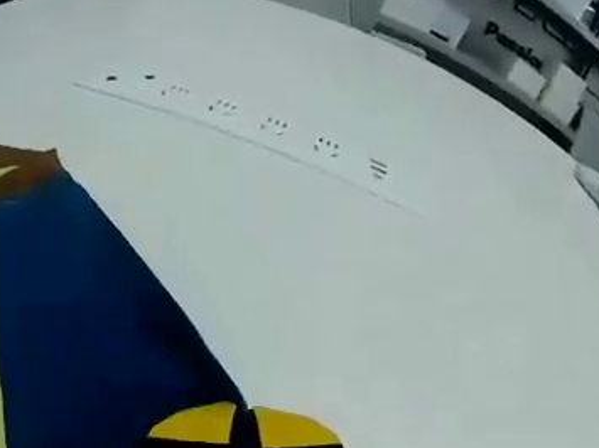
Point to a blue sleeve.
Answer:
(90, 342)

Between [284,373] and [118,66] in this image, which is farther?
[118,66]

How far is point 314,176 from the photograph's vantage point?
0.915 feet

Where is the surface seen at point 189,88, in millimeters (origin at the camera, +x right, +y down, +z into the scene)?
(-109, -144, 340)

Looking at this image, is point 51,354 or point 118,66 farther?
point 118,66

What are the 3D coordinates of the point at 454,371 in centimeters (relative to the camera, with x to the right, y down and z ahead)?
(9.3, 8.2, 18.0)

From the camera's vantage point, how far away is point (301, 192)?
255 millimetres

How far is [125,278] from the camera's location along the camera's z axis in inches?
5.56

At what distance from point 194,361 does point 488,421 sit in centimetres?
16.6

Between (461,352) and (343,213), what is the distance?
0.411 feet

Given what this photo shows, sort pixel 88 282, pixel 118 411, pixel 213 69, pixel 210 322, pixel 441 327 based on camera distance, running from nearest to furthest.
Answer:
pixel 118 411
pixel 88 282
pixel 210 322
pixel 441 327
pixel 213 69

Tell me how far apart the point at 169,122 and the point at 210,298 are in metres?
0.181

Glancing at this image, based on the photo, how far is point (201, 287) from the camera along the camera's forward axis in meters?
0.169

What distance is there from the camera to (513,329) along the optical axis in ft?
0.736

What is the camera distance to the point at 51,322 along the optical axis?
11.5 cm

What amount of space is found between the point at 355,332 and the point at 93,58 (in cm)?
43.0

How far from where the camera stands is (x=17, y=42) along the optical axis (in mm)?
372

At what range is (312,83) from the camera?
0.465m
